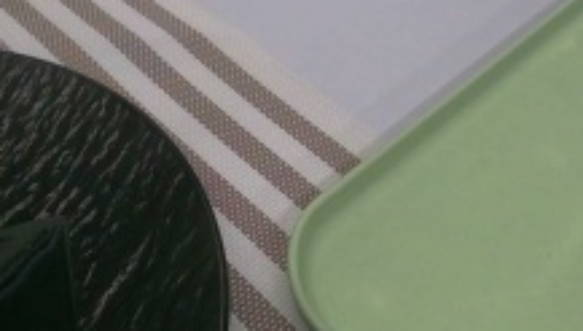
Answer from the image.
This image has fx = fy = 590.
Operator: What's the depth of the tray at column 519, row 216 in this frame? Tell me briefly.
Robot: It's roughly 215 mm from the lens.
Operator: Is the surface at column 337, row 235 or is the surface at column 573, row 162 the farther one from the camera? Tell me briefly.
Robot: The surface at column 573, row 162, by depth.
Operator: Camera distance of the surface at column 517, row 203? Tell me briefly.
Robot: Roughly 218 mm.
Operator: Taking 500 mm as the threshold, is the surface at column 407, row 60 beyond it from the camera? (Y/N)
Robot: N.
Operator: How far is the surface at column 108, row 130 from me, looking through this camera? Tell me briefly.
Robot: About 198 mm.
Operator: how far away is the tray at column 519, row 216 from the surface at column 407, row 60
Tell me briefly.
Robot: Around 93 mm.
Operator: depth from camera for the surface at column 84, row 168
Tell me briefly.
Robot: 192 mm.
